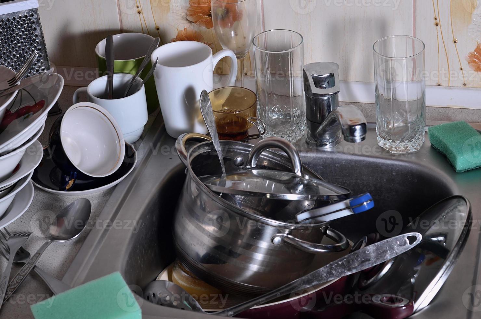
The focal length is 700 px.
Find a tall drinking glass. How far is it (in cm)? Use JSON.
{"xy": [400, 93], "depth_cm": 89.1}
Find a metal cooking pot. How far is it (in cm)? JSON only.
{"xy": [239, 230], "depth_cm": 78.2}
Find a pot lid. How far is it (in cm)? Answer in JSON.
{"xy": [274, 185], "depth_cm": 81.0}
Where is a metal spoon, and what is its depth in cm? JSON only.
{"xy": [211, 125], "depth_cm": 85.6}
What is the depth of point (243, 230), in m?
0.78
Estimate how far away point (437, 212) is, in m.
0.83
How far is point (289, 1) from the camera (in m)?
0.95
